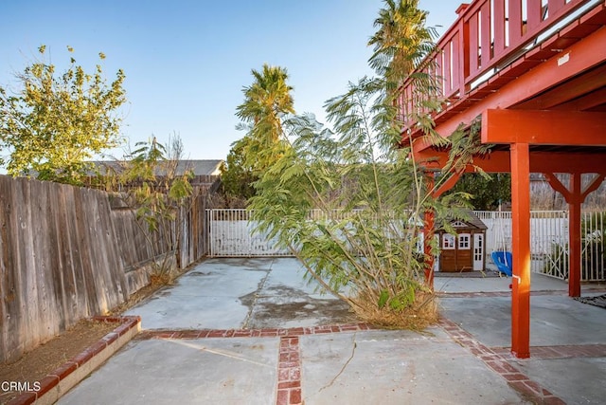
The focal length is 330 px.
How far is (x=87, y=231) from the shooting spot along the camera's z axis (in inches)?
165

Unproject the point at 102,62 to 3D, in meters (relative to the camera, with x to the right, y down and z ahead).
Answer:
(-5.32, -3.72, 8.81)

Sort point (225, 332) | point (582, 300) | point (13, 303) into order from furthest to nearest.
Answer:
point (582, 300)
point (225, 332)
point (13, 303)

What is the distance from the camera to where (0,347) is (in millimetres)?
2643

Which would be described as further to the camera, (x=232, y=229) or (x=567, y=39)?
(x=232, y=229)

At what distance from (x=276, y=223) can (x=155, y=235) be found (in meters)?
3.62

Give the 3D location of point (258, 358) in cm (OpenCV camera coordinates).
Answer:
(-41, 147, 312)

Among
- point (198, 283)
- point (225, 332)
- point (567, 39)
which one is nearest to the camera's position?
point (567, 39)

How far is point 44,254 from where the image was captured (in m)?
3.31

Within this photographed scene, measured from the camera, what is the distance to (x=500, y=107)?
306 cm

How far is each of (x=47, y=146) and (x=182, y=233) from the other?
13.1 feet

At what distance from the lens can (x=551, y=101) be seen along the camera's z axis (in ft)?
9.83

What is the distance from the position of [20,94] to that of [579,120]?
10607 millimetres

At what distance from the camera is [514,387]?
2561 mm

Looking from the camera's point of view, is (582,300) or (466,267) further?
(466,267)

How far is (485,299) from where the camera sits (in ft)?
17.3

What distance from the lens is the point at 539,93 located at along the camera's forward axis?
2576mm

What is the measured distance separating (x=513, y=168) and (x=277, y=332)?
9.85ft

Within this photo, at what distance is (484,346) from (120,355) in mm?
3605

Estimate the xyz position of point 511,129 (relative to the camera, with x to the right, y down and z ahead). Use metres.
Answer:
(1.93, -0.67, 3.07)

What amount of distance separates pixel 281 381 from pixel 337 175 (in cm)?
237

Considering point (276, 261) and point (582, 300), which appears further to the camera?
point (276, 261)

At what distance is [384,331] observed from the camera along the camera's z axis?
3.80 meters
